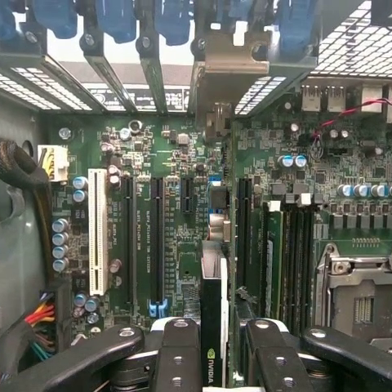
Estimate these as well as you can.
Question: In this image, is the spot at pixel <44, 201> over 50cm away from the camera?
Answer: No.

Question: Who is nearer to the camera, the processor socket near <362, 297> or the spot at pixel <277, 20>?
Answer: spot at pixel <277, 20>

Question: Work out which of the spot at pixel <245, 103> and the spot at pixel <363, 363> is closer to the camera.
Answer: spot at pixel <363, 363>

Question: Guess how far the spot at pixel <256, 105> is from the lens. Use cm. Leave out the unit.
Answer: 19.2

Question: what depth is the spot at pixel <345, 37> at
Use cm. Leave out the unit.
Answer: 14.2

